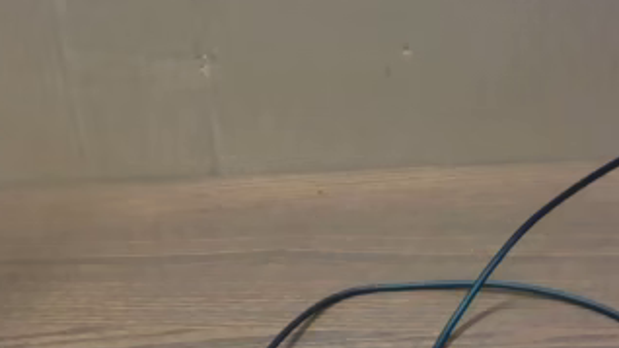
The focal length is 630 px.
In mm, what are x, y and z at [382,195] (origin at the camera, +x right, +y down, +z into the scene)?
(64, 20, 582)

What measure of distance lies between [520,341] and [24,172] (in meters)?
0.54

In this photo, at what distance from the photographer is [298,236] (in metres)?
0.53

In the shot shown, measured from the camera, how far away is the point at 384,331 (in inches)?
15.88

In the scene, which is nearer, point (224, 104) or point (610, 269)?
point (610, 269)

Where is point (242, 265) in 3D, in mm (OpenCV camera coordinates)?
(-53, 72, 490)

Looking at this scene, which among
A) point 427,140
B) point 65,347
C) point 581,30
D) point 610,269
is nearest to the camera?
point 65,347

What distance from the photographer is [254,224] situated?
1.809ft

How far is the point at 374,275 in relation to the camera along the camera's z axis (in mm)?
463

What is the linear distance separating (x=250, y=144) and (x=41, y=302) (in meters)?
0.26

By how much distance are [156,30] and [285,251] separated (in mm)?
261

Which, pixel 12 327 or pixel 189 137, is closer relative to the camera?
pixel 12 327

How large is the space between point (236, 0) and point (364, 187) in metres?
0.21

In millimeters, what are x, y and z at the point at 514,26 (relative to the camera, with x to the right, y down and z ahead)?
(179, -130, 579)

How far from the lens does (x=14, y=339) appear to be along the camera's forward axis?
1.390 ft

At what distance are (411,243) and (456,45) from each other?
20.1 centimetres

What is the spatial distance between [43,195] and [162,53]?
205 mm

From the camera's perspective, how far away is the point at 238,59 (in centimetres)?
61.1

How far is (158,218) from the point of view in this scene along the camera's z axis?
0.58 m

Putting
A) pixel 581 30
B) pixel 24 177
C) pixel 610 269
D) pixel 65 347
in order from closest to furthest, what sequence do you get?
pixel 65 347
pixel 610 269
pixel 581 30
pixel 24 177

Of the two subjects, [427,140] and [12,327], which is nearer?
[12,327]

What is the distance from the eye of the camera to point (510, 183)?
58.0 centimetres

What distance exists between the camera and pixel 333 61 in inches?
23.80
